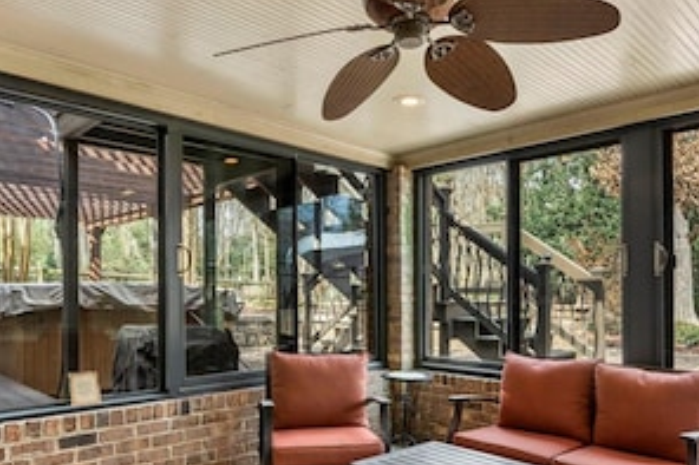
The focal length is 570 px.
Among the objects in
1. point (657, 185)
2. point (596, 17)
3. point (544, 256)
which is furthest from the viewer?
point (544, 256)

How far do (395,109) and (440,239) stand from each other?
63.7 inches

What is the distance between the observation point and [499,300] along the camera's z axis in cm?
476

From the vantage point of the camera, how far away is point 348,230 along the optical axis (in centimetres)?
508

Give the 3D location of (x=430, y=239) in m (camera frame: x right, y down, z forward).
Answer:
(0.77, 0.10, 5.23)

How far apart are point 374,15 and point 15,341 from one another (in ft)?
8.61

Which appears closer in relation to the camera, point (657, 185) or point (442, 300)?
point (657, 185)

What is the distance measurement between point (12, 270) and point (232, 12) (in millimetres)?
1850

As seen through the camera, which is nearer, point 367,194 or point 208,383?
point 208,383

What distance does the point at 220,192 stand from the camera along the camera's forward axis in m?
4.25

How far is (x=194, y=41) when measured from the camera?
120 inches

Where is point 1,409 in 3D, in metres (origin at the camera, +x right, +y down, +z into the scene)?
(-1.87, 0.98, 3.05)

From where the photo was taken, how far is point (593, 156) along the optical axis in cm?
427

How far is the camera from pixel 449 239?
5.19 metres

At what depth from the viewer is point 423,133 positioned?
15.0 ft

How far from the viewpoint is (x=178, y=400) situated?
11.9 ft

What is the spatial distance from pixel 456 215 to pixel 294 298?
1.69 metres

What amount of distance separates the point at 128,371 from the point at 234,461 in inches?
37.1

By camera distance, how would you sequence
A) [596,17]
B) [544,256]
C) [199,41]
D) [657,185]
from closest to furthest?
[596,17]
[199,41]
[657,185]
[544,256]

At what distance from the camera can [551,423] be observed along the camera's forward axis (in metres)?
3.30

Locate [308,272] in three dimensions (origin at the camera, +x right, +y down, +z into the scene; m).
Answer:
(-0.33, 0.37, 4.73)

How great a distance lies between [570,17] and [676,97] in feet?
7.15

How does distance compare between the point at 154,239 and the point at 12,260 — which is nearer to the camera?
the point at 12,260
